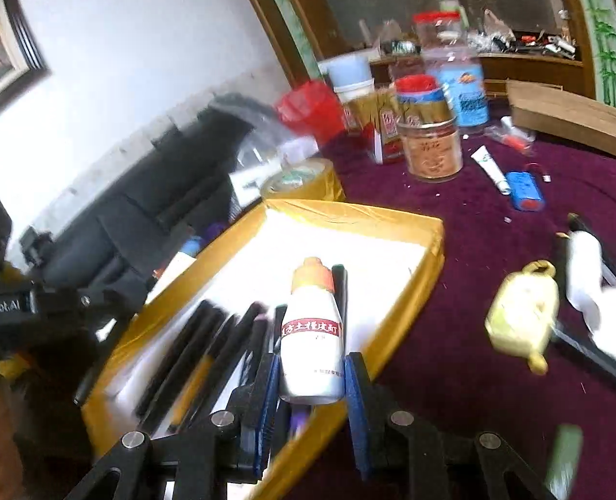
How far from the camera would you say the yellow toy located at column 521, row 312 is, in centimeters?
16.6 centimeters
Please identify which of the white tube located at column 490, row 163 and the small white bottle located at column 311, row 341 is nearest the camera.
the small white bottle
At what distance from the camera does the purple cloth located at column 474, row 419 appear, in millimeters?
145 millimeters
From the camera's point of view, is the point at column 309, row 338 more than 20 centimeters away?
no
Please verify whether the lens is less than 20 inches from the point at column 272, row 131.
no
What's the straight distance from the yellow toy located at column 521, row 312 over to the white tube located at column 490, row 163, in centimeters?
25.3 centimeters
